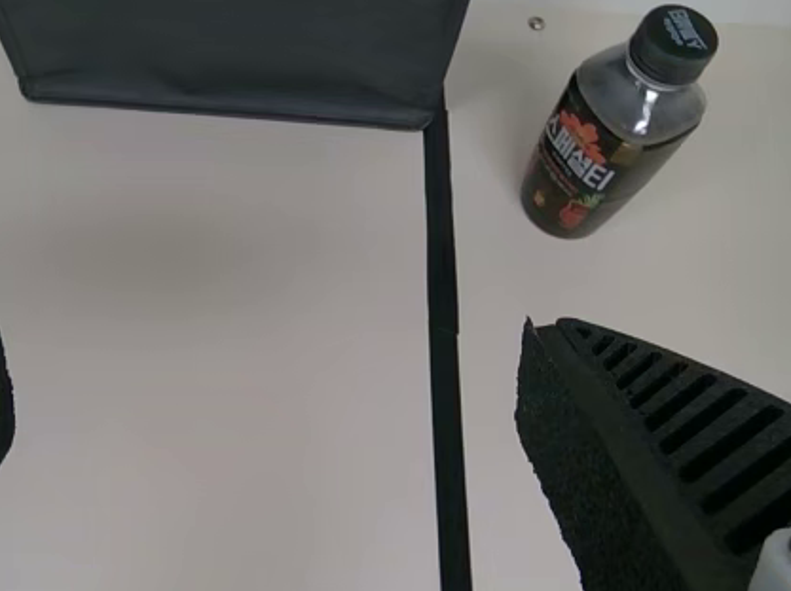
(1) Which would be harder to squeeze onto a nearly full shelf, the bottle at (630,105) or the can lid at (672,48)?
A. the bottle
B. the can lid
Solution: A
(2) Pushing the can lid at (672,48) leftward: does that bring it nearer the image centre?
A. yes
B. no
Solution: A
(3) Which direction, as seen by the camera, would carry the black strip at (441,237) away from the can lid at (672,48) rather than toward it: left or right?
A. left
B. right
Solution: A
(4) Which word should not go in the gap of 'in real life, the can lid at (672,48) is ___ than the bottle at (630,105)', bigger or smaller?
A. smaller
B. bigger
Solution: B
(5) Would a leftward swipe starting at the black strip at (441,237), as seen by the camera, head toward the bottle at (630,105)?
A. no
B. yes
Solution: A
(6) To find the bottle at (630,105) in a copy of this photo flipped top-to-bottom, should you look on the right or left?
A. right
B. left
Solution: A
